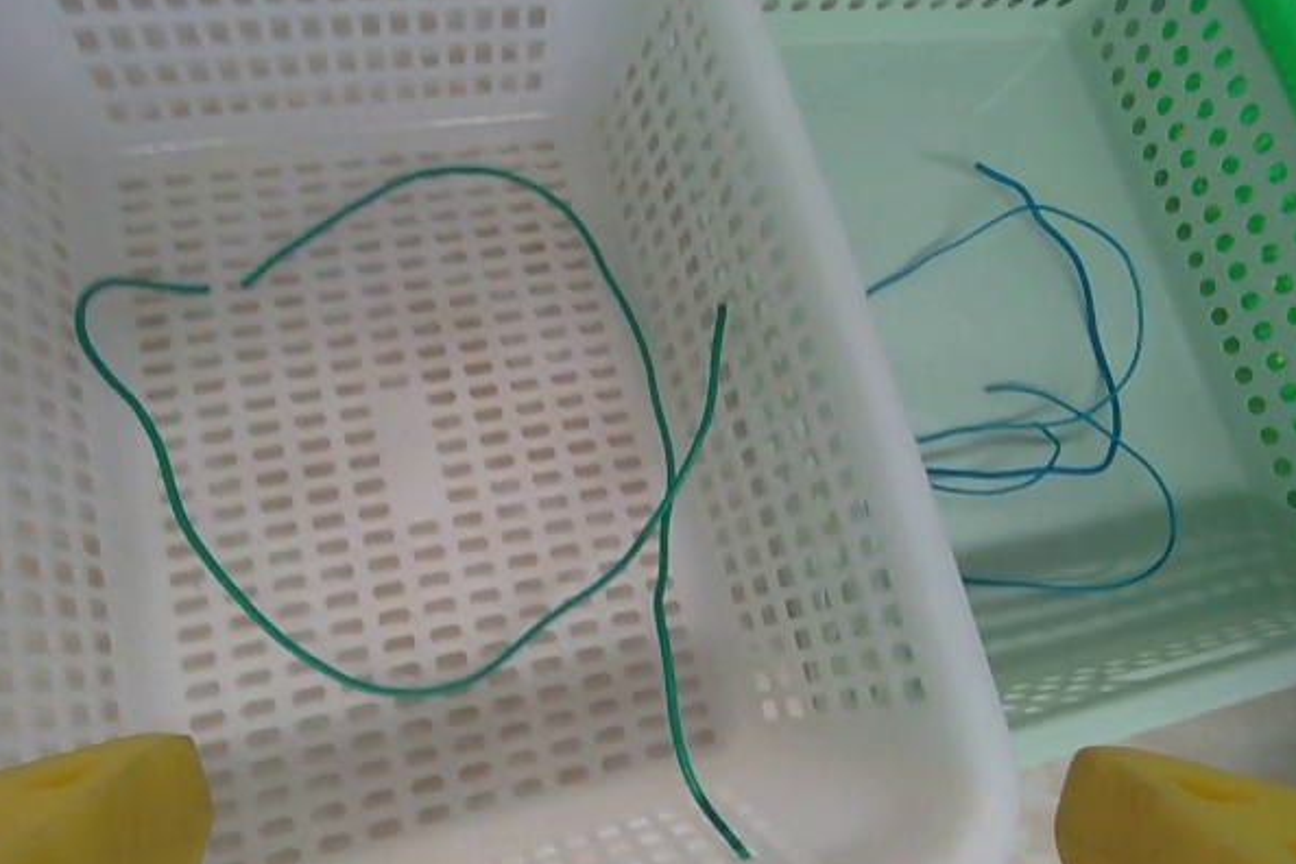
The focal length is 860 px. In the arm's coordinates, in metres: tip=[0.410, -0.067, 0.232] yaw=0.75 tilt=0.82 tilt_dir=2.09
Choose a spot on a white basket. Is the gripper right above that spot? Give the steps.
White basket: pixel (411, 430)
Spot straight below the gripper: (484, 773)
Offset right in the picture ≈ -0.034 m
Offset up in the picture ≈ 0.119 m
Picture right, in the arm's axes = (cos(yaw), sin(yaw)) = (cos(0.75), sin(0.75)) = (0.732, 0.682)
Picture up, in the arm's axes = (-sin(yaw), cos(yaw)) = (-0.682, 0.732)
Move = offset right × picture right + offset up × picture up = -0.034 × (0.732, 0.682) + 0.119 × (-0.682, 0.732) = (-0.106, 0.064) m
Target = tip + move = (0.410, -0.067) + (-0.106, 0.064) = (0.304, -0.003) m
Length of the move = √((-0.106)² + 0.064²) = 0.124 m
Lined up (within 0.02 m)? 0.124 ≥ 0.02, so no
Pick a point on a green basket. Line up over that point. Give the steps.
Green basket: pixel (1292, 18)
Spot straight below the gripper: (484, 773)
Offset right in the picture ≈ 0.296 m
Offset up in the picture ≈ 0.290 m
Picture right, in the arm's axes = (cos(yaw), sin(yaw)) = (cos(0.75), sin(0.75)) = (0.732, 0.682)
Picture up, in the arm's axes = (-sin(yaw), cos(yaw)) = (-0.682, 0.732)
Move = offset right × picture right + offset up × picture up = 0.296 × (0.732, 0.682) + 0.290 × (-0.682, 0.732) = (0.019, 0.414) m
Target = tip + move = (0.410, -0.067) + (0.019, 0.414) = (0.429, 0.347) m
Length of the move = √(0.019² + 0.414²) = 0.414 m
Lined up before the move (within 0.02 m)? 0.414 ≥ 0.02, so no
